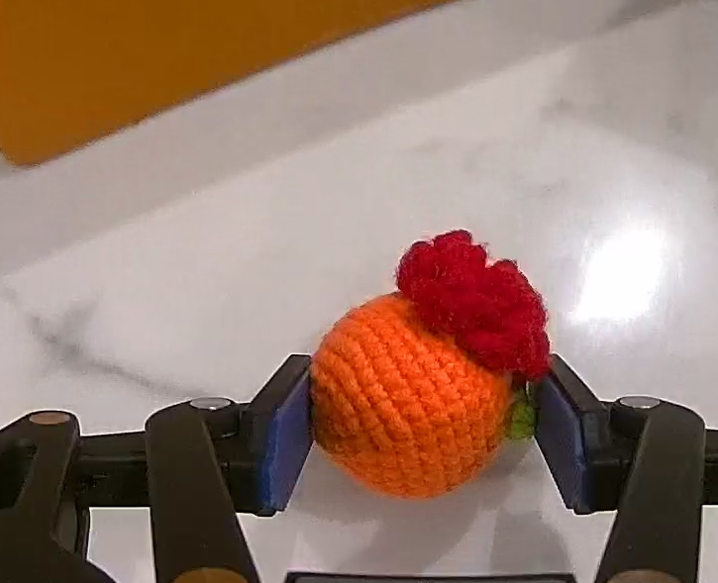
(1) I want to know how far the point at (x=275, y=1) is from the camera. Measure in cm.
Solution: 20.8
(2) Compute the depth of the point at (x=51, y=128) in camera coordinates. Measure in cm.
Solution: 21.7
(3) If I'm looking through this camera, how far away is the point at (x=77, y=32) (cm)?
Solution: 19.1
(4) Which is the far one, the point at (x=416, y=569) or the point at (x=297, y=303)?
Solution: point at (x=297, y=303)
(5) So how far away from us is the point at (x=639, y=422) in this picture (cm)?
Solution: 10.3
